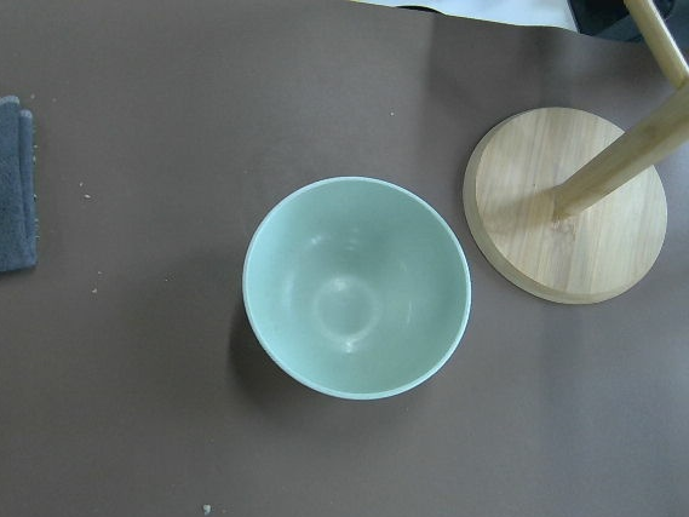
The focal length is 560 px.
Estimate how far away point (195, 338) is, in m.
0.366
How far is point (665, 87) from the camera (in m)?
0.444
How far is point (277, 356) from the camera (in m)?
0.311
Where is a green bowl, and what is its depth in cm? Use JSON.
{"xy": [357, 285], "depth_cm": 37.1}
